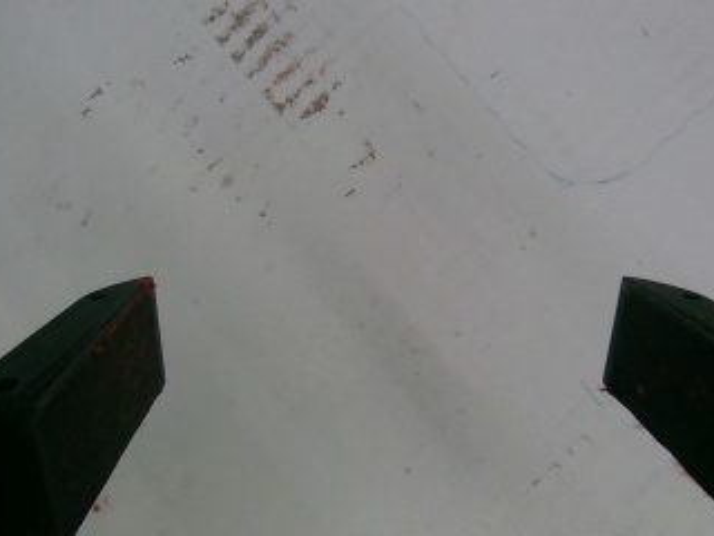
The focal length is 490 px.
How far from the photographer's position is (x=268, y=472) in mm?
232

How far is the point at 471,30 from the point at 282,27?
9.2cm

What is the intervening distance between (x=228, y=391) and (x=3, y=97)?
0.608 ft

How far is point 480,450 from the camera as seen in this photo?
229mm

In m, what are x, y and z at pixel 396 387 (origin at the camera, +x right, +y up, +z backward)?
(0.018, -0.057, -0.231)

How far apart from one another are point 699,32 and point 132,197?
0.279 m

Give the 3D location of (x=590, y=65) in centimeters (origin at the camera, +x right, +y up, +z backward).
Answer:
(10.9, 9.5, -23.0)

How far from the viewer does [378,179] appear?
0.234 meters

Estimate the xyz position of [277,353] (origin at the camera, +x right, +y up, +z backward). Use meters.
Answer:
(-0.038, -0.041, -0.233)

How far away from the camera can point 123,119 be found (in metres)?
0.237

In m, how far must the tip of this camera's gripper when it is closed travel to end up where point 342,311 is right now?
0.122

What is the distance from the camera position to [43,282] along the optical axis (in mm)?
236

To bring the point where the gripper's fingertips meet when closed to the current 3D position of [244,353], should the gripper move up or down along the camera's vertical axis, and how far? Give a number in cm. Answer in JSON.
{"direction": "down", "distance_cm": 3.5}

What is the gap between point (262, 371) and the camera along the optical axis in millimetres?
233

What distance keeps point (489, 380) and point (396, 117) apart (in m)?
0.133

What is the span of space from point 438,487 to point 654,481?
9.8cm

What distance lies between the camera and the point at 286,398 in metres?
0.233

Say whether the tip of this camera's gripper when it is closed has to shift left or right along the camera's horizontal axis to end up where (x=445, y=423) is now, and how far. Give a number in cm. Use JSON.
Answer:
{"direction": "right", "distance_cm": 3.7}

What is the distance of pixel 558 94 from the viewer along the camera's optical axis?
23.1 centimetres

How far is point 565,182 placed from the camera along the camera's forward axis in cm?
23.0

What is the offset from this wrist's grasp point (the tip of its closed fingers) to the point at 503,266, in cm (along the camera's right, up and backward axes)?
(6.4, 0.7, -11.8)
